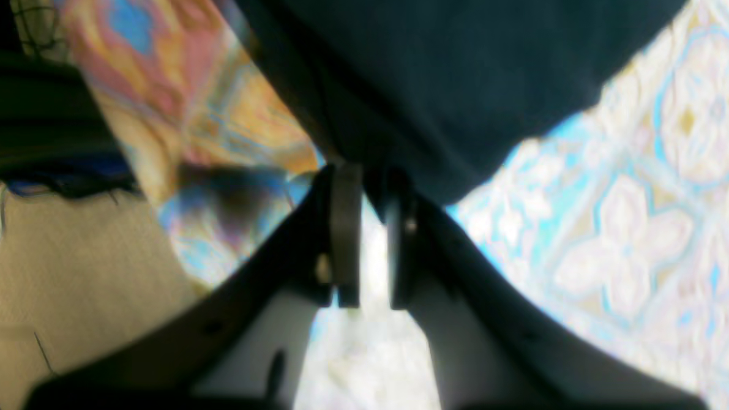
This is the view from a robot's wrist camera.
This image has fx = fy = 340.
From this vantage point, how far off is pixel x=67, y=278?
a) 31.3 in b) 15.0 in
a
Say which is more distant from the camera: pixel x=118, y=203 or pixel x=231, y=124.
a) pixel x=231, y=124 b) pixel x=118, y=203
b
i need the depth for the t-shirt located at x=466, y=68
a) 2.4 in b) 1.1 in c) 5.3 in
c
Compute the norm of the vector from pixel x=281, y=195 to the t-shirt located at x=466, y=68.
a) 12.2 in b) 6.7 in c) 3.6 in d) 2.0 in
c
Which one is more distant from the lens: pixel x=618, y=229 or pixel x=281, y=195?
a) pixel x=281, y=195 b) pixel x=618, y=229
b
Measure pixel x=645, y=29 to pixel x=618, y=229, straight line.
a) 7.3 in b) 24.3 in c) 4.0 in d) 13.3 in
c
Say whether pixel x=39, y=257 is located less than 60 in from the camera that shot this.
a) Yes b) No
a
